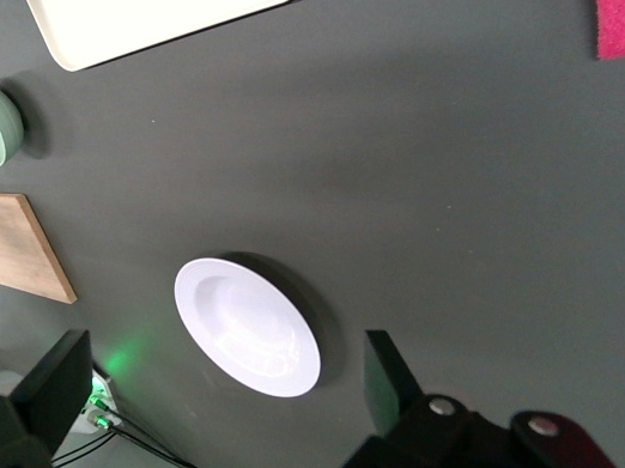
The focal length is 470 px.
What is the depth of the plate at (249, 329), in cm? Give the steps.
Actual size ≈ 21.6 cm
Edge pixels: (185, 264), (309, 389)
Apparent size = √((309 − 185)² + (389 − 264)²) = 176 px
Distance = focal length × actual size / apparent size = 470 × 21.6 / 176 = 57.7 cm
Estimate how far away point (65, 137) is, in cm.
67.3
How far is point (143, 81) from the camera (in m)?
0.53
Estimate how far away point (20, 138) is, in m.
0.71
